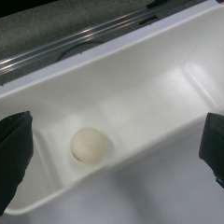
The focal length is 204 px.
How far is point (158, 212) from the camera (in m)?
0.22
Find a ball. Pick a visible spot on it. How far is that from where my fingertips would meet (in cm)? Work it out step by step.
Where the fingertips would meet: pixel (111, 123), depth ≈ 11.2 cm
Ball: pixel (90, 145), depth ≈ 25.2 cm
Forward = object depth - fingertip depth = 25.2 - 11.2 = 14.0 cm
Right of the fingertips ≈ -1.5 cm
Down from the fingertips ≈ 3.5 cm
Distance = √(forward² + right² + down²) = √(14.0² + (-1.5)² + 3.5²) = 14.5 cm
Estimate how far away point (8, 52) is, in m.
1.21
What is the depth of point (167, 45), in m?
0.23
